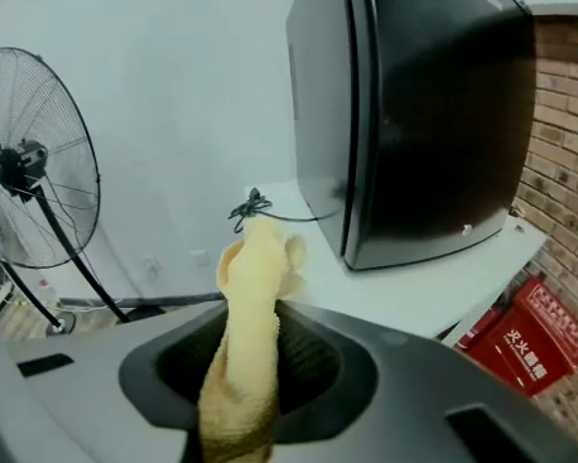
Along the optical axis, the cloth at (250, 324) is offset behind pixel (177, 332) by 0.030 m.
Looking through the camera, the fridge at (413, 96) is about 0.155 m away.
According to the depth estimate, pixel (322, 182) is 0.352 m from the camera.
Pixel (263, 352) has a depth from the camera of 0.094 m.
